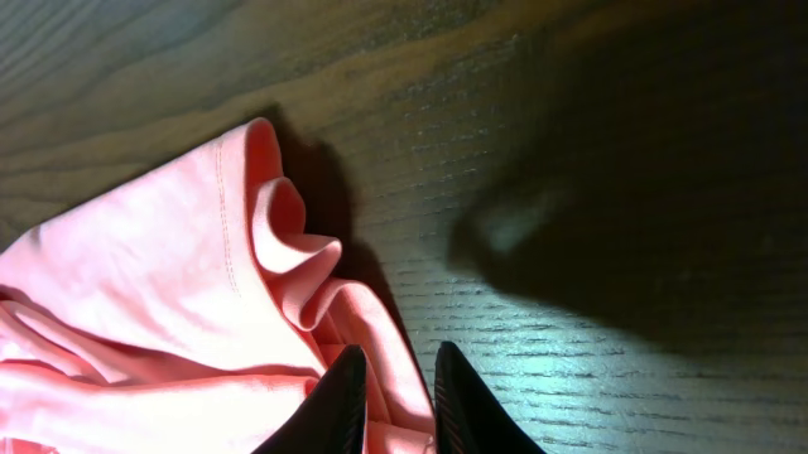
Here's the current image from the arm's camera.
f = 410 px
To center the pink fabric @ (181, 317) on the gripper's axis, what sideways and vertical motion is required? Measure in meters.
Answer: Left: 0.085m; down: 0.027m.
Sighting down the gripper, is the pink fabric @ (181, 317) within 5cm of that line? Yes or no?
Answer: No.
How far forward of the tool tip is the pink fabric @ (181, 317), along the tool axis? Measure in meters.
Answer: 0.056m.
